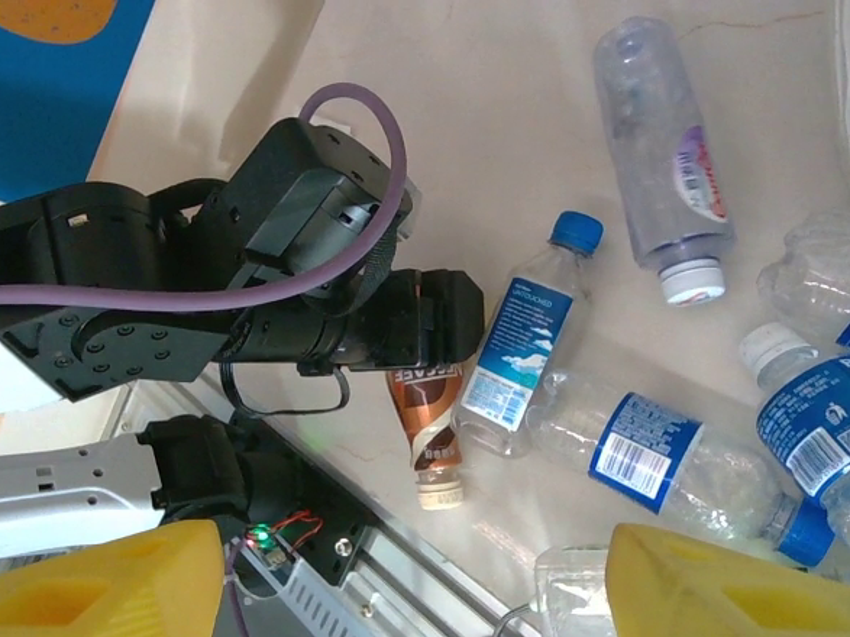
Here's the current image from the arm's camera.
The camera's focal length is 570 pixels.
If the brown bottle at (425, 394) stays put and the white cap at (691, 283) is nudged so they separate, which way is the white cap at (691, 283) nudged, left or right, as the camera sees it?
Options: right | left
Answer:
right
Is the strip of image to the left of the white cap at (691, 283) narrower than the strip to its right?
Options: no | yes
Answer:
no
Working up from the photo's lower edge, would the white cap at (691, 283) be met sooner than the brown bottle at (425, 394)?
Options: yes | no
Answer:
no
